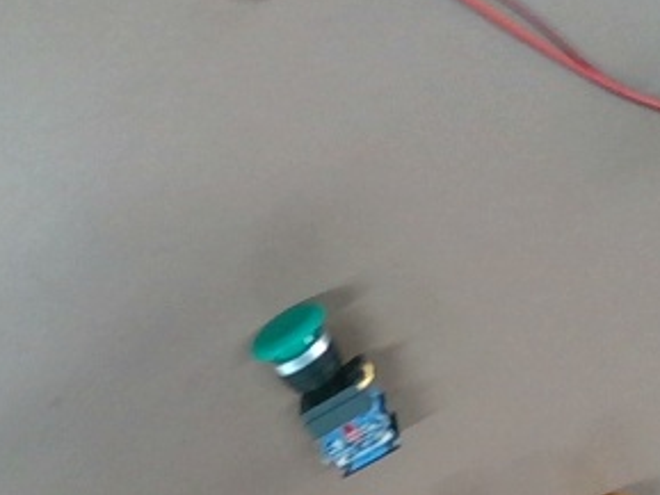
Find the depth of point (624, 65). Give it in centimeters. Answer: 38.7
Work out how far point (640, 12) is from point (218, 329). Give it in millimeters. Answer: 234
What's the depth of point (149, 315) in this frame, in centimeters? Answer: 42.4
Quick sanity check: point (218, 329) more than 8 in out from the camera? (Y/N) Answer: Y
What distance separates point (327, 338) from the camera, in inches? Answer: 15.7
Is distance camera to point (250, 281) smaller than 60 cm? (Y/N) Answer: Y
